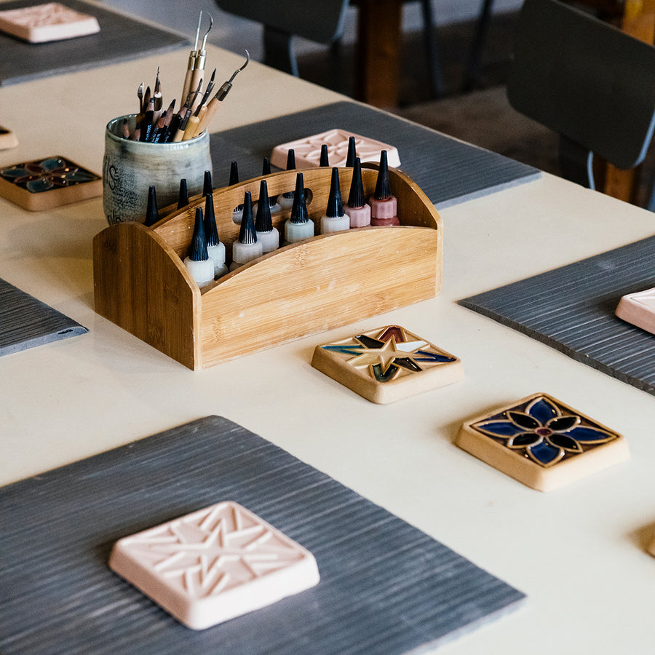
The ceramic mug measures 9 centimeters across.
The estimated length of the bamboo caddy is 27 centimeters.
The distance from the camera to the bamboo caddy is 126 centimeters.
